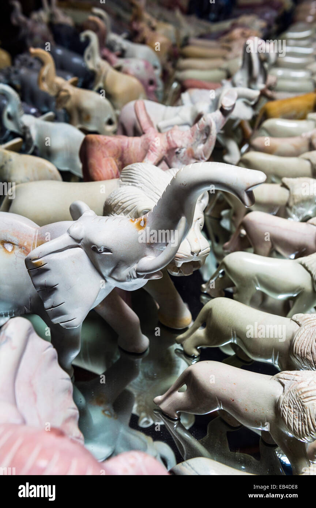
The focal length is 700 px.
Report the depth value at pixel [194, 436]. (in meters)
0.356 meters.
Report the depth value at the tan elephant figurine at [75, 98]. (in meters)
0.626 meters.
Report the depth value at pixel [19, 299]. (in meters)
0.353 meters.
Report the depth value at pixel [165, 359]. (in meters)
0.405 meters.
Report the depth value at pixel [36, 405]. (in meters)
0.280 meters.
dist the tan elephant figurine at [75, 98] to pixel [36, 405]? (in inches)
I get 15.7 inches.
